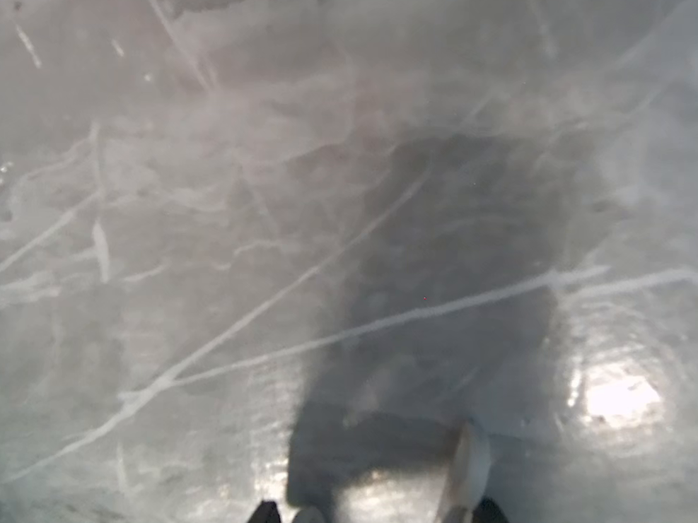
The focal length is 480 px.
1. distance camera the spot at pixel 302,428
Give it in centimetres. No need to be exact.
10 centimetres.
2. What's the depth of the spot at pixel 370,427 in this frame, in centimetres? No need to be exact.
10 centimetres.
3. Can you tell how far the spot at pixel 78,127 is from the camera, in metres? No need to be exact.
0.09 metres.
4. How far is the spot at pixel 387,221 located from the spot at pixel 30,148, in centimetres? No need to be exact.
7 centimetres.
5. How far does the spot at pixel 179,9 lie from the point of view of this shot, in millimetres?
84 millimetres.
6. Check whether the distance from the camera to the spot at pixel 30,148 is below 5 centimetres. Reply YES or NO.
NO.
